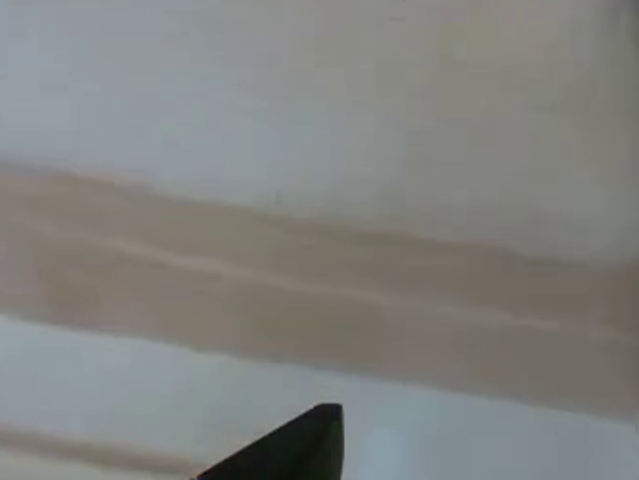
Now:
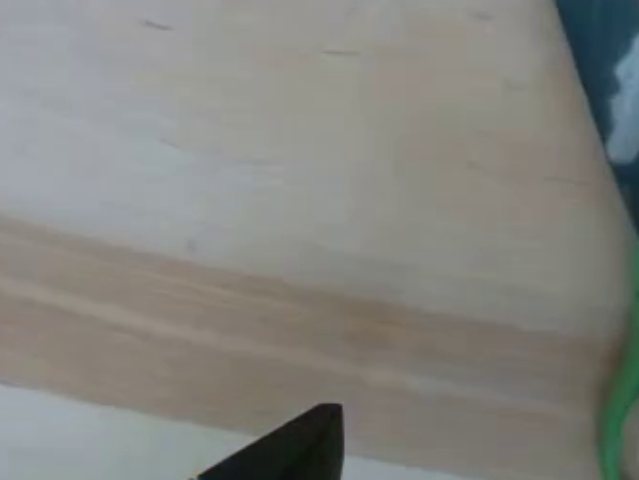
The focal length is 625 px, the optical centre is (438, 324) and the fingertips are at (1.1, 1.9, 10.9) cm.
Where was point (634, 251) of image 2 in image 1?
out of view
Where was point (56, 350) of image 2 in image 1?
[153, 301]
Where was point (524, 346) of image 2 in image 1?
[588, 275]
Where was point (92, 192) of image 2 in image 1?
[182, 153]
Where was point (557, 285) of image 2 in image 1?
[622, 214]
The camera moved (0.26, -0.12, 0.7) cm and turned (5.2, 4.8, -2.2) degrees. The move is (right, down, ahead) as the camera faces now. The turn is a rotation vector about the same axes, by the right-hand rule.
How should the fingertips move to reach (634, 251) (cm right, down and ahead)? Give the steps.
Match in image 1: out of view, so can't triangulate
Estimated depth ~ 10.9 cm
Right of the camera = (x - centre x) * depth / focal length = (634 - 438) * 10.9 / 625 = 3.4 cm
Down from the camera = (y - centre y) * depth / focal length = (251 - 324) * 10.9 / 625 = -1.3 cm
Offset = (right, down, depth) - fingertips = (3.4, -1.3, 10.9) - (1.1, 1.9, 10.9) = (2.3, -3.2, 0.0) cm
Would the fingertips close on that exact spot? no
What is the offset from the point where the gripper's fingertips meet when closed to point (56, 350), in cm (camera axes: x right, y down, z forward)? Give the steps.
Match in image 1: (153, 301)
Lens distortion: small
Corrected for the turn = (153, 301) rotated by (-5.2, -4.8, 2.2) degrees = (87, 346)
Shift in x = 87 - 56 = 31 px
Pixels from centre = 87 - 438 = -351 px
Depth = (focal length * move right - pixels from centre * move ahead) / shift = (625 * 0.26 - (-351) * 0.7) / 31 = (162.5 - (-245.7)) / 31 = 408.2 / 31 = 13.2 cm
Right of the camera = (x - centre x) * depth / focal length = (56 - 438) * 13.2 / 625 = -8.1 cm
Down from the camera = (y - centre y) * depth / focal length = (350 - 324) * 13.2 / 625 = 0.5 cm
Offset = (right, down, depth) - fingertips = (-8.1, 0.5, 13.2) - (1.1, 1.9, 10.9) = (-9.2, -1.4, 2.3) cm
Would the fingertips close on that exact spot? no
